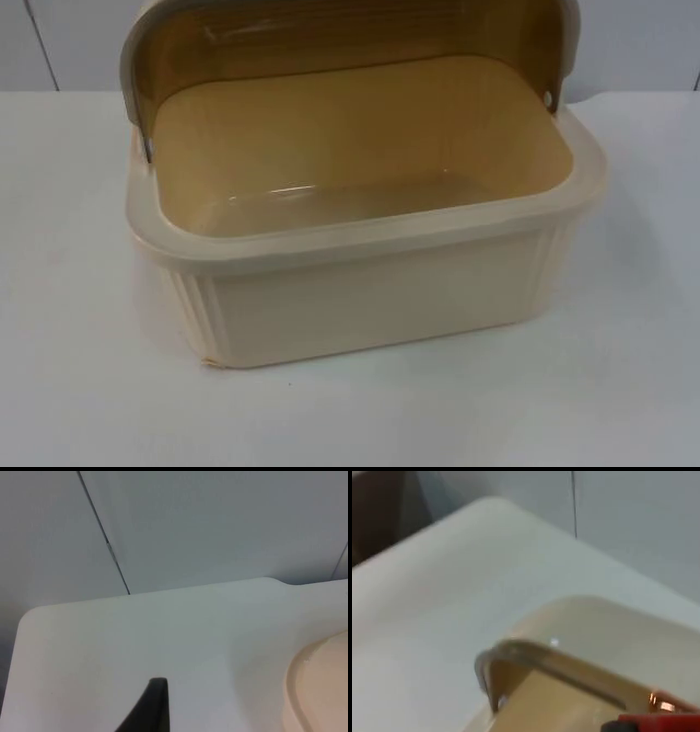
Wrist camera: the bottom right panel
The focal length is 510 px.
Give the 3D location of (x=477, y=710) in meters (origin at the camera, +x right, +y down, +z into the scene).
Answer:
(-0.058, 0.131, 0.609)

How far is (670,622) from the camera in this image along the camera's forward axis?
0.679 m

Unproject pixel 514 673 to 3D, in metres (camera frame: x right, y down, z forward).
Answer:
(-0.010, 0.065, 0.450)

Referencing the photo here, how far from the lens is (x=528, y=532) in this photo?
33.87 inches

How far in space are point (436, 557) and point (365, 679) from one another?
25.0cm

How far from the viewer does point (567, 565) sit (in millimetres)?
789

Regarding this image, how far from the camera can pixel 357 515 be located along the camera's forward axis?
1.188 m

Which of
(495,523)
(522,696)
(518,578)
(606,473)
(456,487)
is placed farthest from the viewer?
(456,487)

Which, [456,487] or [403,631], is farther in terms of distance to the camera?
[456,487]

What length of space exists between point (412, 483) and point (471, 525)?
369mm

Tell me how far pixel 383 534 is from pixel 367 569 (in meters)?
0.468

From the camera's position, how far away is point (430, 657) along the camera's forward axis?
67.8cm

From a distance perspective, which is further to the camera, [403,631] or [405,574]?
[405,574]

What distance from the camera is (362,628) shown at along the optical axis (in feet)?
2.389

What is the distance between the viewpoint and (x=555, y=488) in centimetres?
80.1

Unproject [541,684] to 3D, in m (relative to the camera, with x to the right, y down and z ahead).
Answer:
(0.016, 0.084, 0.509)

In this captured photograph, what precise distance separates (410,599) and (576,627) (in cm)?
25.4

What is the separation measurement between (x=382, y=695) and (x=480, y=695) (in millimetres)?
122

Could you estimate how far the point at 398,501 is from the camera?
1.226 metres

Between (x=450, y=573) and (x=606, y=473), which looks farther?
(x=450, y=573)

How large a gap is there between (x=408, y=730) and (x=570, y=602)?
0.915 feet

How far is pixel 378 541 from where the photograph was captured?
4.179 ft

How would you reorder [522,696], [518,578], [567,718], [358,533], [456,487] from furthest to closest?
[358,533], [456,487], [518,578], [567,718], [522,696]
